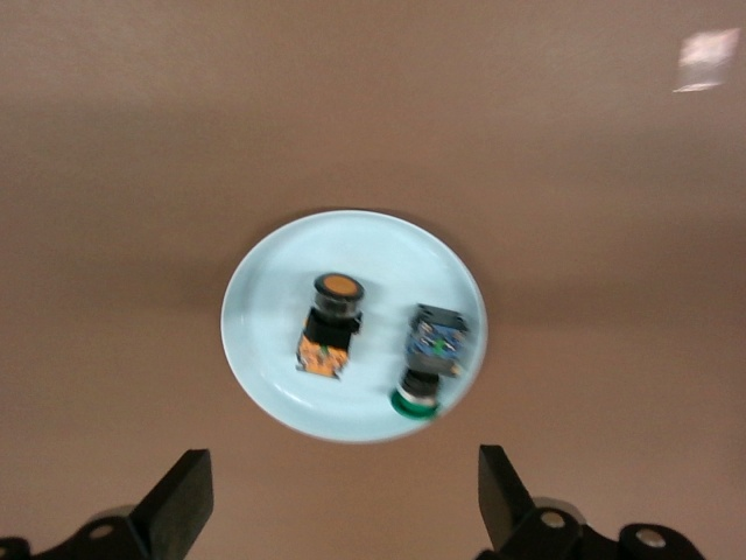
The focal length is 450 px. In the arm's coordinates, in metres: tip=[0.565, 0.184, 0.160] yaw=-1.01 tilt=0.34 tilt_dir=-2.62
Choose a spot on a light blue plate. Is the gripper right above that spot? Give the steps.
Light blue plate: at (405, 267)
Going straight down, the gripper lands at: (363, 274)
Gap right in the picture ≈ 0.029 m
Gap up in the picture ≈ 0.004 m
Picture right, in the arm's axes = (cos(yaw), sin(yaw)) = (cos(-1.01), sin(-1.01)) = (0.532, -0.847)
Picture up, in the arm's axes = (-sin(yaw), cos(yaw)) = (0.847, 0.532)
Move = gap right × picture right + gap up × picture up = 0.029 × (0.532, -0.847) + 0.004 × (0.847, 0.532) = (0.019, -0.022) m
Target = tip + move = (0.565, 0.184) + (0.019, -0.022) = (0.584, 0.162) m
Length of the move = √(0.019² + (-0.022)²) = 0.029 m
Lined up (within 0.02 m)? 0.029 ≥ 0.02, so no
